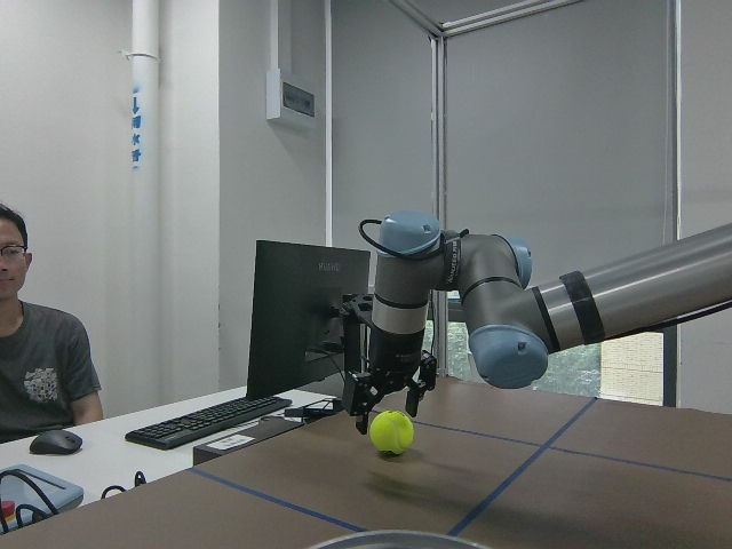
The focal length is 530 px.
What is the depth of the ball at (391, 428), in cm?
79.5
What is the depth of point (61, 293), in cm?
227.5
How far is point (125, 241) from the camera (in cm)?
250.5
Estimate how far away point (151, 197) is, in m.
2.470
